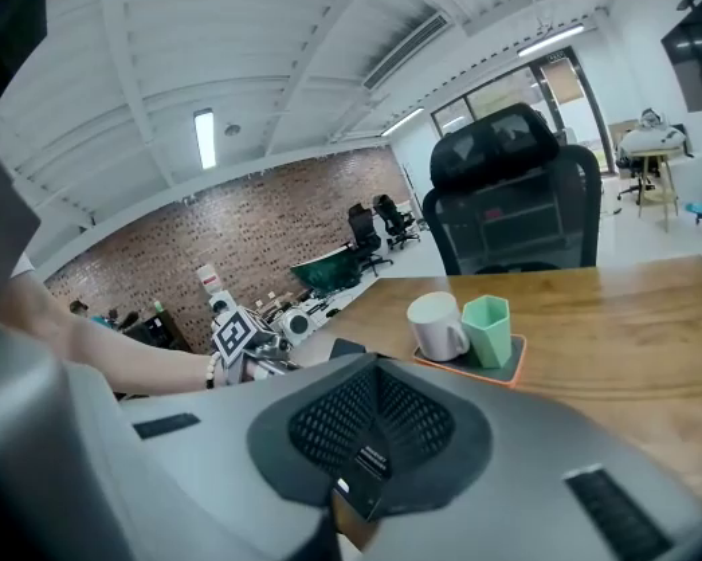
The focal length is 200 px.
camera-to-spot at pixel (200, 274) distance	8.5ft
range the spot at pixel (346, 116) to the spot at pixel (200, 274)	11.2ft
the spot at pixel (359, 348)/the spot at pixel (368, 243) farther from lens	The spot at pixel (368, 243)
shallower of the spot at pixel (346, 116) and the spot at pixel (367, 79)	The spot at pixel (367, 79)
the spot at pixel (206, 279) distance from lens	8.6ft
